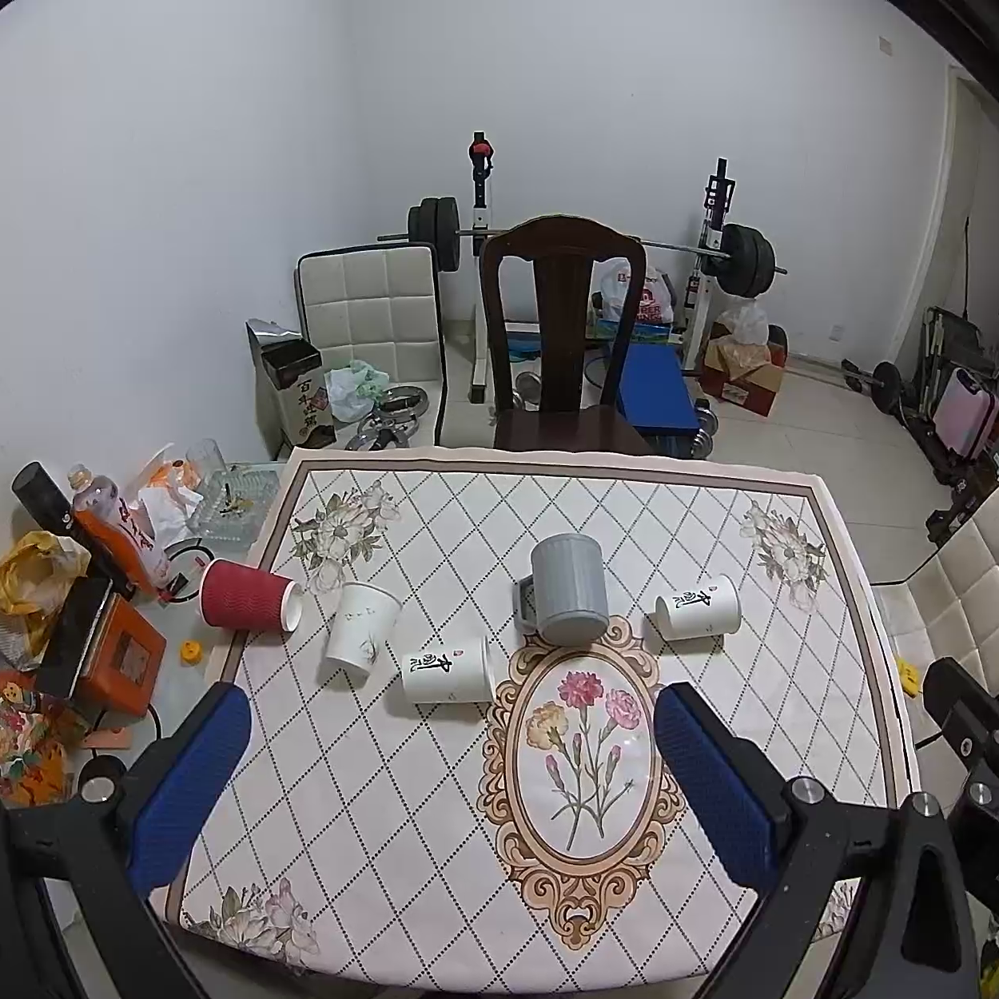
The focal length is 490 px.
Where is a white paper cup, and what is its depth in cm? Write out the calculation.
Pixel: (367, 614)
Endpoints: (345, 666), (375, 586)
Span in pixels = sqrt((375 - 345)^2 + (666 - 586)^2) = 85 px
Physical span ≈ 9.4 cm
Distance from the camera = focal length * physical span / span in pixels = 490 * 9.4 / 85 = 54.2 cm
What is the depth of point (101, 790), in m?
0.066
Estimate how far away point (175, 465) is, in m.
0.715
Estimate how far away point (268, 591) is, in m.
0.548
